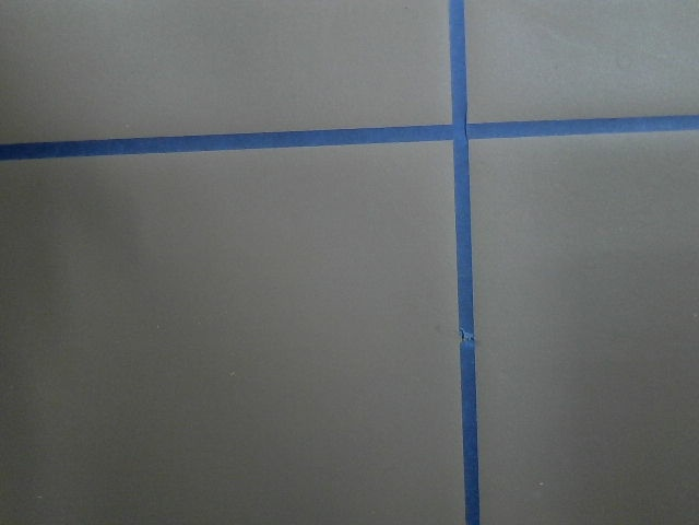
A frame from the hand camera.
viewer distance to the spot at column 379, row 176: 32.8 centimeters
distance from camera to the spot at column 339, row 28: 32.0 centimeters
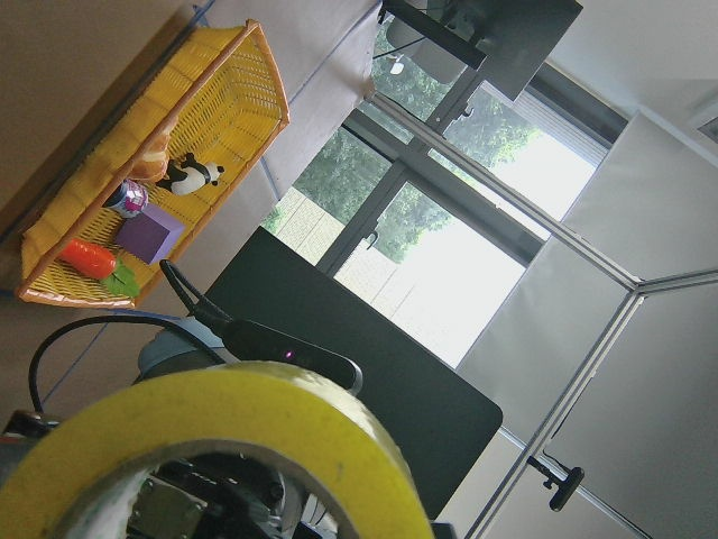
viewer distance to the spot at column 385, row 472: 10.7 centimeters
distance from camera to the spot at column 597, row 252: 149.7 centimeters
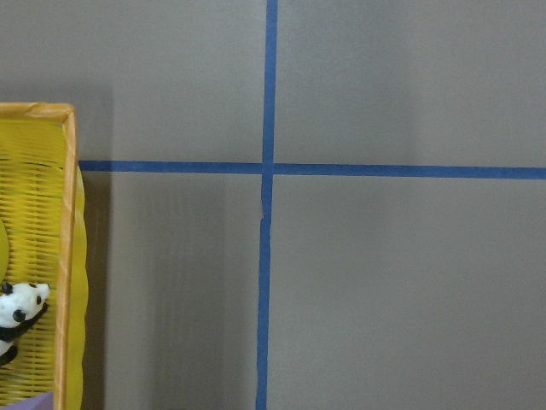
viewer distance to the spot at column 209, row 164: 36.2 centimeters
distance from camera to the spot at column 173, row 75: 36.7 centimeters
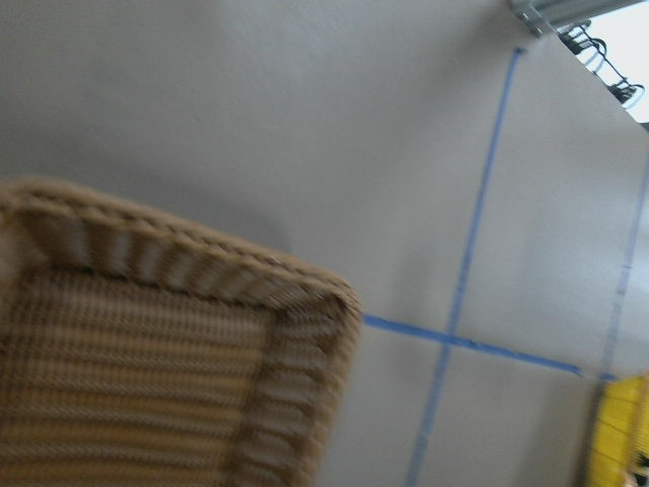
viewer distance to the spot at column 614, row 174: 68.3 centimeters
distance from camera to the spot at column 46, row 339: 27.3 centimeters
